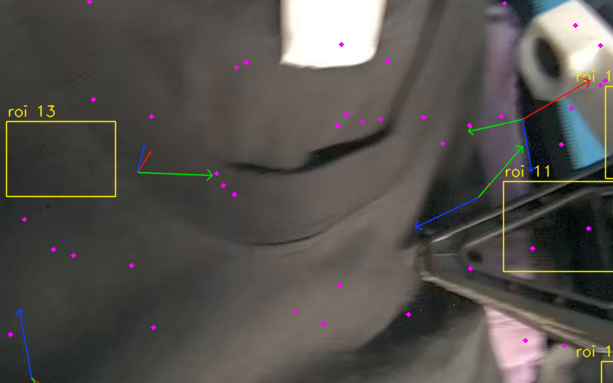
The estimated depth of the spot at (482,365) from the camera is 21 cm.
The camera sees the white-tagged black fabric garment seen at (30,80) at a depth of 10 cm.
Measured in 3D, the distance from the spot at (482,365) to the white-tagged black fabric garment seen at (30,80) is 20 cm.
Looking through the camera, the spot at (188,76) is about 12 cm away.
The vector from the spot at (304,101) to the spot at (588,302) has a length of 12 cm.
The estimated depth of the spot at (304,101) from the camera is 14 cm.
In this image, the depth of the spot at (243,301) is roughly 13 cm.
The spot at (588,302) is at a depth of 18 cm.
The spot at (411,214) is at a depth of 19 cm.
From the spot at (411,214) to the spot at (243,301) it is 8 cm.
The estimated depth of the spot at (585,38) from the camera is 20 cm.
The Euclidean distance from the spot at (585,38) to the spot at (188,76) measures 17 cm.
